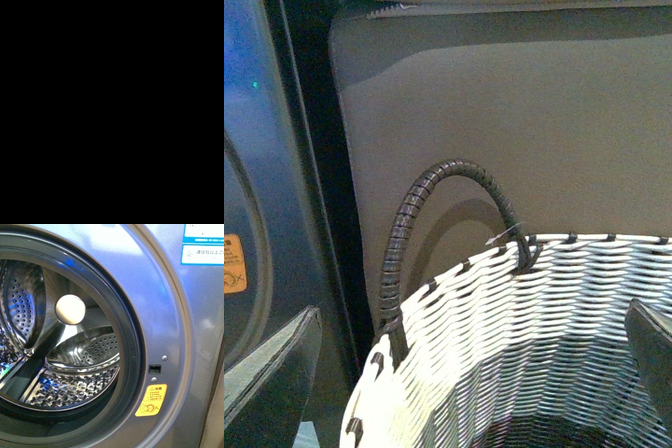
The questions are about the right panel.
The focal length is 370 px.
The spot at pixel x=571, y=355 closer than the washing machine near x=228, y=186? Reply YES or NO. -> NO
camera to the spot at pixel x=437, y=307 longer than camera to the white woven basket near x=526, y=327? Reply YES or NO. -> NO
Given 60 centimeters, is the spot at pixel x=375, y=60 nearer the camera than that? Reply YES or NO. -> YES
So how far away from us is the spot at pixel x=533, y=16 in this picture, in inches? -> 9.8
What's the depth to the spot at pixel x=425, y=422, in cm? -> 28.6
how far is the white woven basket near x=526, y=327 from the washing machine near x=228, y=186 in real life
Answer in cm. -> 28.0
